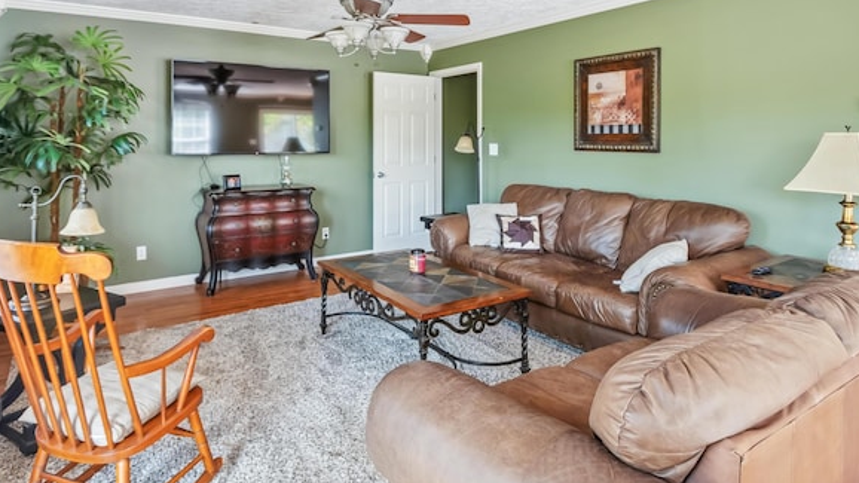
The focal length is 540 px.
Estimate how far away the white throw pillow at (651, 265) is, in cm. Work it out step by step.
Endpoints: (618, 286), (688, 243)
Real span ~ 46.6 cm
Span in pixels = sqrt((688 - 618)**2 + (286 - 243)**2) = 82 px
Distance from the camera = focal length * real span / span in pixels = 540 * 46.6 / 82 = 306.9 cm
